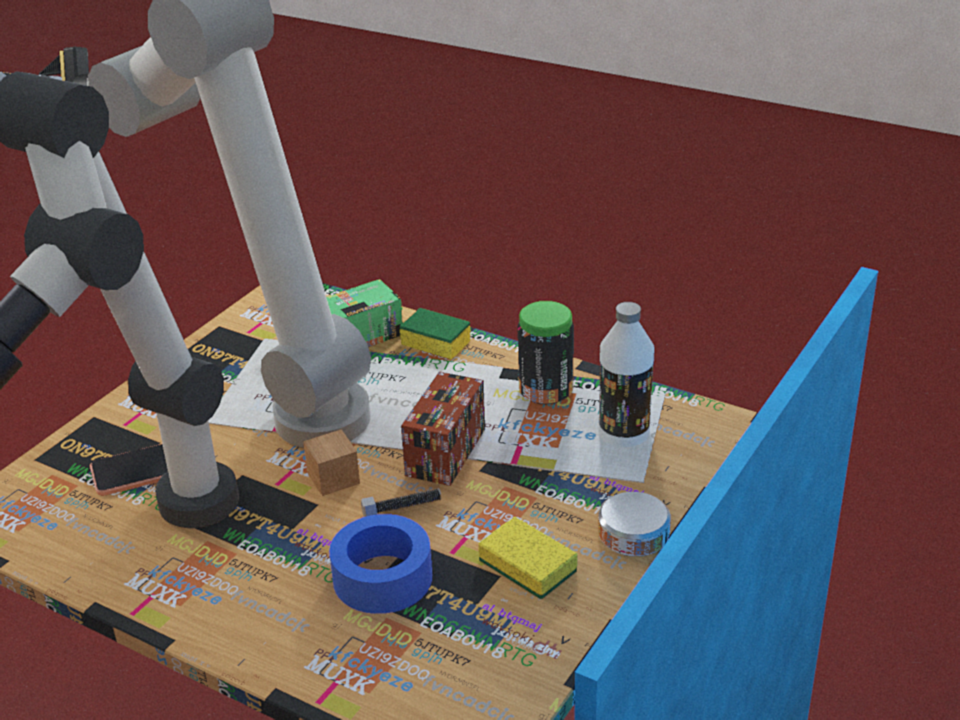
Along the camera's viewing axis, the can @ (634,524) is 1.55 metres out.
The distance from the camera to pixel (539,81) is 4.85 metres.
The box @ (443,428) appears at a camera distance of 1.64 metres.
